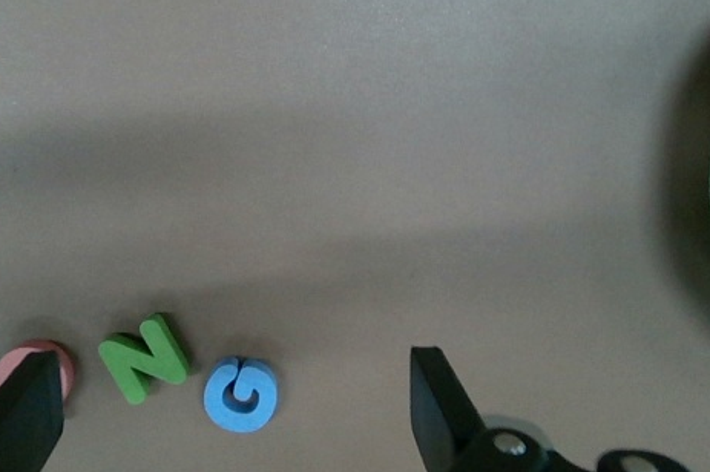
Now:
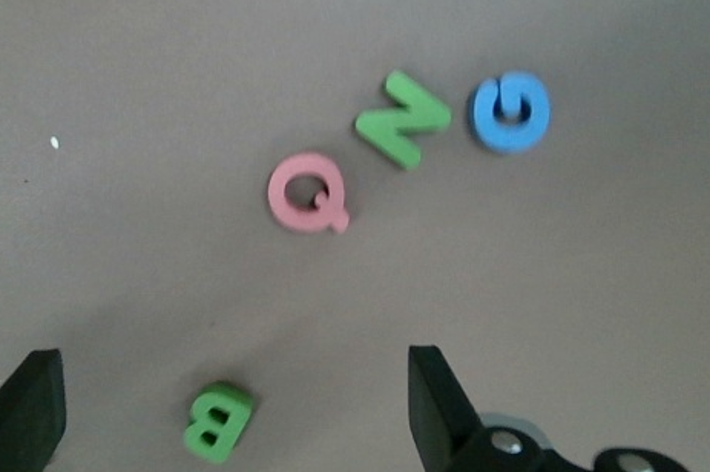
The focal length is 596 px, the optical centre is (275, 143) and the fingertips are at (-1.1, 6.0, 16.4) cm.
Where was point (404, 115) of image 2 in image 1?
[143, 359]
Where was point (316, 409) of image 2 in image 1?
out of view
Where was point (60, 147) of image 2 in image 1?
out of view
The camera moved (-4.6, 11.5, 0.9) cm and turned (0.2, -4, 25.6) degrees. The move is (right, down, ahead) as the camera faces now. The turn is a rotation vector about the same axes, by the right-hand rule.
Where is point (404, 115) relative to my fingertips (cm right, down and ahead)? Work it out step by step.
In image 1: (143, 359)
Lens distortion: small
With the camera's turn undone = (143, 359) rotated by (-0.2, 4, -25.6) degrees = (290, 386)
Shift in y = 386 - 115 = 271 px
Pixels from centre = 386 - 143 = 243 px
Depth = (focal length · move down - pixels from centre · move ahead) / shift = (596 · 11.5 - 243 · 0.9) / 271 = (6854 - 218.7) / 271 = 6635.3 / 271 = 24.5 cm
Right of the camera = (x - centre x) · depth / focal length = (404 - 275) · 24.5 / 596 = 5.3 cm
Down from the camera = (y - centre y) · depth / focal length = (115 - 143) · 24.5 / 596 = -1.2 cm
Offset = (right, down, depth) - fingertips = (5.3, -1.2, 24.5) - (-1.1, 6.0, 16.4) = (6.4, -7.2, 8.1) cm
Between the fingers? no
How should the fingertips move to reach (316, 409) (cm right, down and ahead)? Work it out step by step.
In image 1: out of view, so can't triangulate
Depth by eye ≈ 26.7 cm
Right of the camera ≈ 1.9 cm
Down from the camera ≈ 12.1 cm
Offset = (right, down, depth) - fingertips = (1.9, 12.1, 26.7) - (-1.1, 6.0, 16.4) = (3.0, 6.1, 10.3) cm
Between the fingers? no
